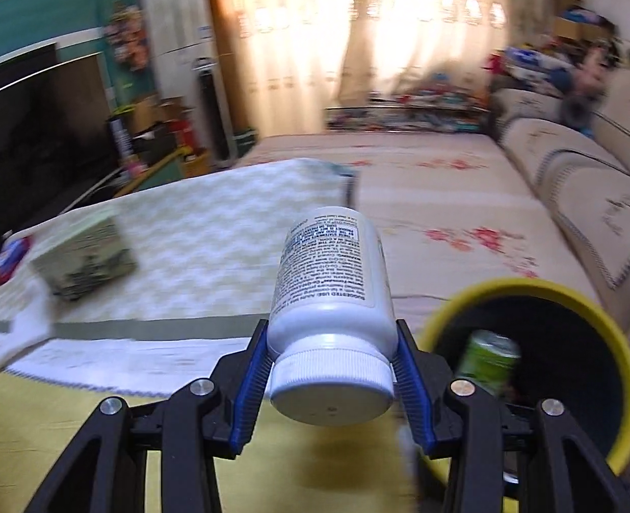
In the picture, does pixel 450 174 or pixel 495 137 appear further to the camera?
pixel 495 137

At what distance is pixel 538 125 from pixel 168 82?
2.57 metres

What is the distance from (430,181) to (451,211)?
290 millimetres

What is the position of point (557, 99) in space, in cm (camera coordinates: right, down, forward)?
(148.2, -96.4, 131.3)

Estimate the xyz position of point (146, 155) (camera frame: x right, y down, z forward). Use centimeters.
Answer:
(-109.2, -64.0, 173.8)

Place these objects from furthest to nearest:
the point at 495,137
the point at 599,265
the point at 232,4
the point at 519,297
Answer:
the point at 232,4, the point at 495,137, the point at 599,265, the point at 519,297

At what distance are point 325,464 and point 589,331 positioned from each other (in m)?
0.28

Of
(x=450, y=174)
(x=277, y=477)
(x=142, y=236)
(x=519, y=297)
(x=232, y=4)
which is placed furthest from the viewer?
(x=232, y=4)

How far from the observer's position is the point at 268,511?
122mm

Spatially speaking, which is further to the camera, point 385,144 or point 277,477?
point 385,144

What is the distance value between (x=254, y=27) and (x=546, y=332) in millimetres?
2877

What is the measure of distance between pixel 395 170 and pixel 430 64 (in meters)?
1.32

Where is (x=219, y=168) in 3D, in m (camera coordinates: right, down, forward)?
(-0.749, -0.685, 2.314)

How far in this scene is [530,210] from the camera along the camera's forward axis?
115.6 centimetres

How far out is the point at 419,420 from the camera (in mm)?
70

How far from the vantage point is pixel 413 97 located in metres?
2.16

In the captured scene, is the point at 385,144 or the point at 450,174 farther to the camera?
the point at 385,144

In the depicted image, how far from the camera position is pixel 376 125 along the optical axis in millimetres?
2241

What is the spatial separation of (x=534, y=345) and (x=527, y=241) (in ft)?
3.08

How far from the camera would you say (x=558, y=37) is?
1344 mm

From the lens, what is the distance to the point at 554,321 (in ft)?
0.83

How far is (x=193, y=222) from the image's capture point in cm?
35.2

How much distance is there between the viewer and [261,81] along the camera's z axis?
2439 millimetres
